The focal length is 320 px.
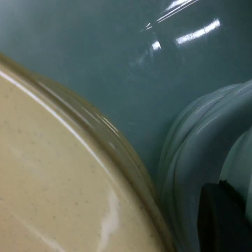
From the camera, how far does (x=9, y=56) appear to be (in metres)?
0.26

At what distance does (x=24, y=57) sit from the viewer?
259 millimetres

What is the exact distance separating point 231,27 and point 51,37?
0.458ft

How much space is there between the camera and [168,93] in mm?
249

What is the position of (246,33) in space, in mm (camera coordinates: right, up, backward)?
(89, 69, -241)

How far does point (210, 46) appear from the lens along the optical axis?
245mm

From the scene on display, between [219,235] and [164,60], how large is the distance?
18.4 centimetres

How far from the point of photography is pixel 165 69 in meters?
0.25

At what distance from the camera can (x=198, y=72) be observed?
0.25 metres

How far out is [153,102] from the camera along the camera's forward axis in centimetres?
25.0

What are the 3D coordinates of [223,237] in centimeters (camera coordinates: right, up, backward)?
(2.5, -2.8, -8.1)

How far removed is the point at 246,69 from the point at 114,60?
0.331ft

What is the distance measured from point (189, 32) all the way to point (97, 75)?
0.258ft

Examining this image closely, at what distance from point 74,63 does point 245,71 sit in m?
0.13

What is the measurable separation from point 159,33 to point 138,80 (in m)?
0.04

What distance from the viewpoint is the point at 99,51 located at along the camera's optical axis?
25.1 cm

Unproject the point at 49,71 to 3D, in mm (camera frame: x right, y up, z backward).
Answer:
(-63, 45, -256)

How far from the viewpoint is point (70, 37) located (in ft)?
0.83
